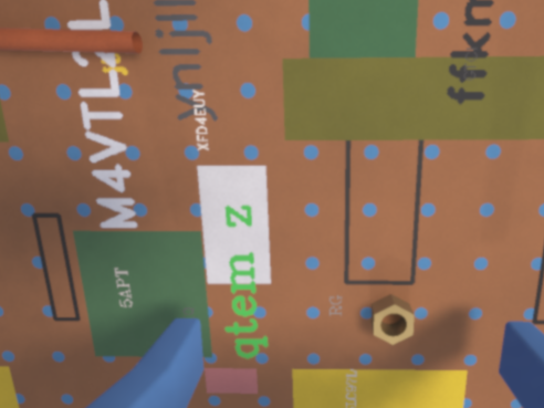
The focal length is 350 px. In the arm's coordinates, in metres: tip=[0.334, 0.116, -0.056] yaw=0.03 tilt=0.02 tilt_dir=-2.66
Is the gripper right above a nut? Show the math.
Nut: pixel (396, 327)
Spot straight below the gripper: (348, 312)
Error right in the image ≈ 0.016 m
Error up in the image ≈ -0.003 m
Image right, in the arm's axes = (cos(yaw), sin(yaw)) = (cos(0.03), sin(0.03)) = (1.000, 0.030)
Image up, in the arm's axes = (-sin(yaw), cos(yaw)) = (-0.030, 1.000)
Move = error right × image right + error up × image up = 0.016 × (1.000, 0.030) + (-0.003) × (-0.030, 1.000) = (0.016, -0.003) m
Goal = tip + move = (0.334, 0.116) + (0.016, -0.003) = (0.350, 0.113) m
Length of the move = √(0.016² + (-0.003)²) = 0.016 m
Lined up (within 0.02 m)? 0.016 < 0.02, so yes
